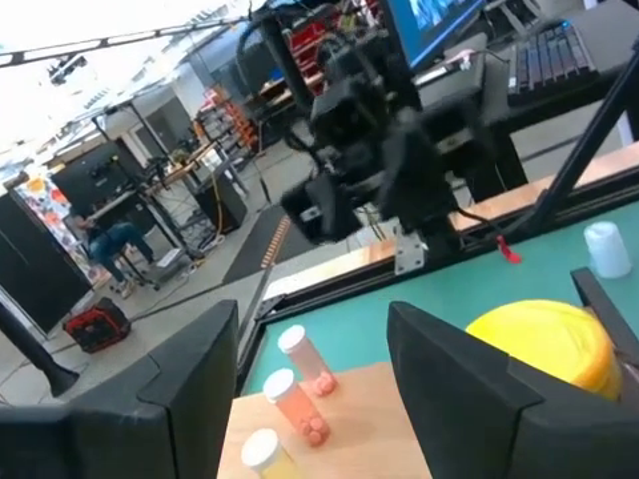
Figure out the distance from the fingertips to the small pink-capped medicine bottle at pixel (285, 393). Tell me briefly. About 8.9 inches from the small pink-capped medicine bottle at pixel (285, 393).
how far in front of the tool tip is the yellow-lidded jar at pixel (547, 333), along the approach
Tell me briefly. 1.1 inches in the pointing direction.
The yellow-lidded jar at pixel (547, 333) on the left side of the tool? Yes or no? no
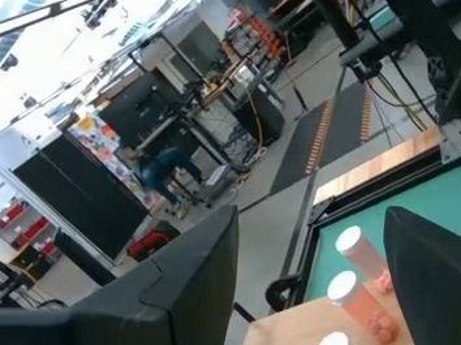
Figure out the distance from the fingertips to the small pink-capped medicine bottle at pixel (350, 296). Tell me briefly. About 9.0 inches from the small pink-capped medicine bottle at pixel (350, 296).
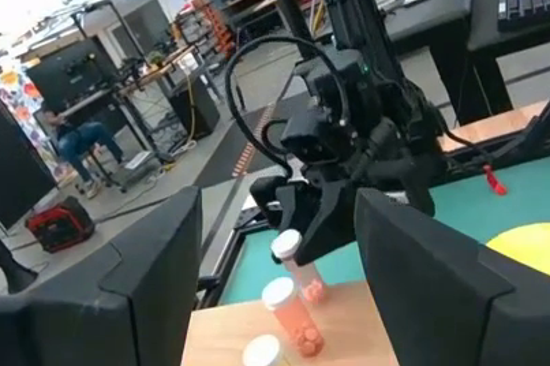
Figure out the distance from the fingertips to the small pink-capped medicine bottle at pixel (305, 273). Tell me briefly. About 11.7 inches from the small pink-capped medicine bottle at pixel (305, 273).
